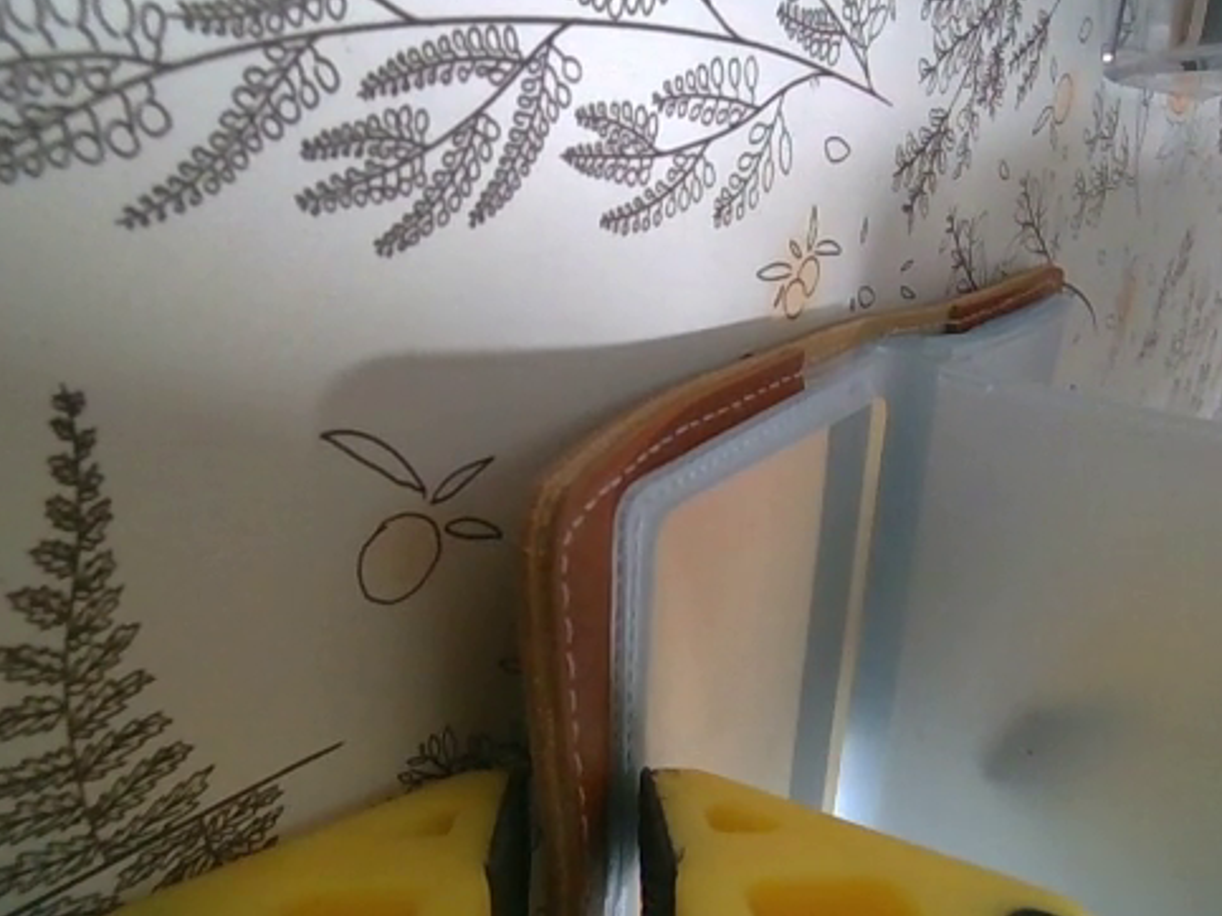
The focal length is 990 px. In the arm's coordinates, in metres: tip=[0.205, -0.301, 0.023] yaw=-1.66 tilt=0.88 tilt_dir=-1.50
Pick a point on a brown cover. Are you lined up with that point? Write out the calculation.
Brown cover: at (565, 575)
Spot straight below the gripper: (584, 812)
Offset right in the image: about -0.005 m
Offset up in the image: about 0.028 m
Image right, in the arm's axes = (cos(yaw), sin(yaw)) = (cos(-1.66), sin(-1.66)) = (-0.089, -0.996)
Image up, in the arm's axes = (-sin(yaw), cos(yaw)) = (0.996, -0.089)
Move = offset right * image right + offset up * image up = -0.005 * (-0.089, -0.996) + 0.028 * (0.996, -0.089) = (0.028, 0.002) m
Target = tip + move = (0.205, -0.301) + (0.028, 0.002) = (0.233, -0.299) m
Distance to move = sqrt(0.028^2 + 0.002^2) = 0.028 m
Lined up (within 0.02 m)? 0.028 >= 0.02, so no
